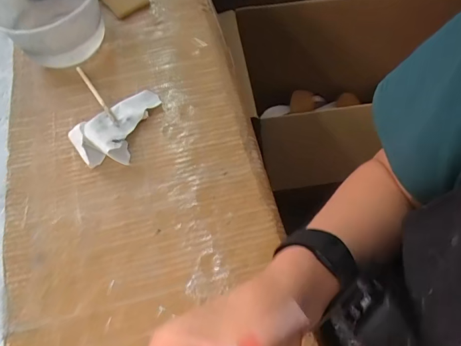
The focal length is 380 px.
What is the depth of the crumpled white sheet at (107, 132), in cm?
41.6
